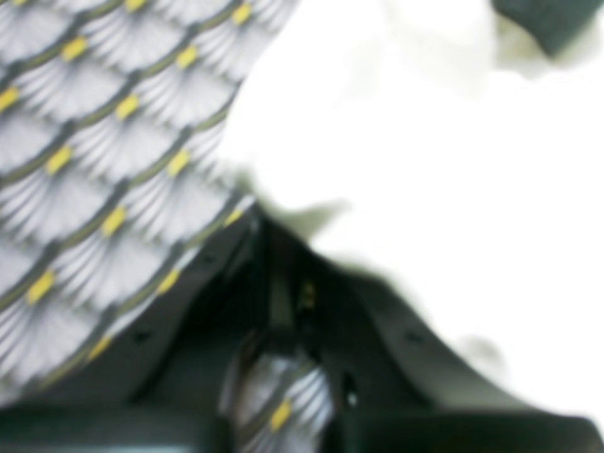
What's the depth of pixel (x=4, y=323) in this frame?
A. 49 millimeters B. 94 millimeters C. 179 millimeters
B
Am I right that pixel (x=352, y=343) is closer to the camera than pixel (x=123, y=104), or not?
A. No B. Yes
B
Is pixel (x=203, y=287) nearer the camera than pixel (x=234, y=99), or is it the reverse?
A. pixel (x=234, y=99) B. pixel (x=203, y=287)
B
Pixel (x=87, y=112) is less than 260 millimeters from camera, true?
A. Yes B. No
A
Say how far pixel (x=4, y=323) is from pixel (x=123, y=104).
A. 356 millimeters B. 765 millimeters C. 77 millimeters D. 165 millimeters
C
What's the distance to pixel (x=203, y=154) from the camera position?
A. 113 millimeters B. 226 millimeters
A
